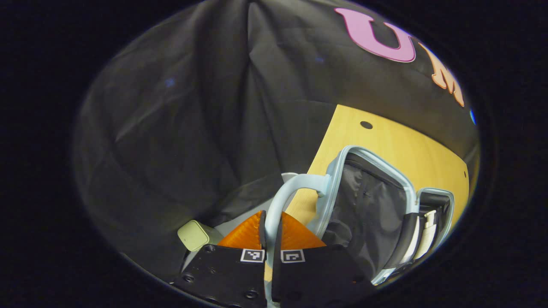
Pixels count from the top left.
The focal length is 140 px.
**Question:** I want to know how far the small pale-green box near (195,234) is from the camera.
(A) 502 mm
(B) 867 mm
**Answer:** A

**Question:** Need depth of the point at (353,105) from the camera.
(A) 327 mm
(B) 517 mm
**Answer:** B

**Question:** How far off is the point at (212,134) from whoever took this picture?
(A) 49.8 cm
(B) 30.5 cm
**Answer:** A

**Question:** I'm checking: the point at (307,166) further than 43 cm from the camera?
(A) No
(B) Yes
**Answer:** B

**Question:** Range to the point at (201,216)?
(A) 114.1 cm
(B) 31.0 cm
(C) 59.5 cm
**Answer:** C

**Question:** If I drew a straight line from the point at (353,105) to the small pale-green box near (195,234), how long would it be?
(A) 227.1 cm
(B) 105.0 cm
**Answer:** B

